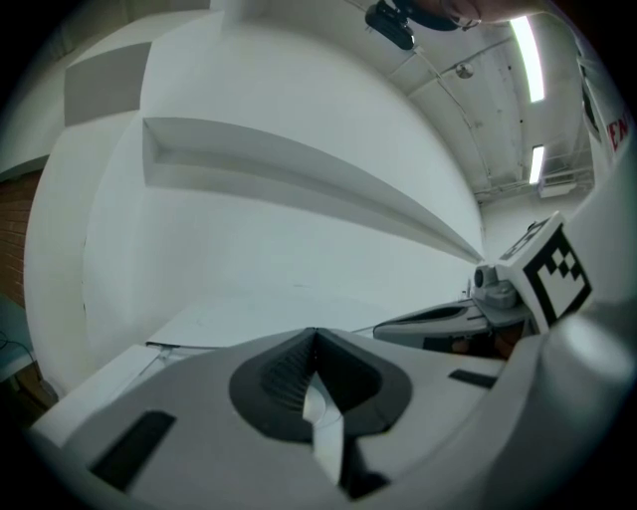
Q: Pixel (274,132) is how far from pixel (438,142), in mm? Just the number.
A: 2112
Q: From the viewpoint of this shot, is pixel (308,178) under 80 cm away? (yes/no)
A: Yes
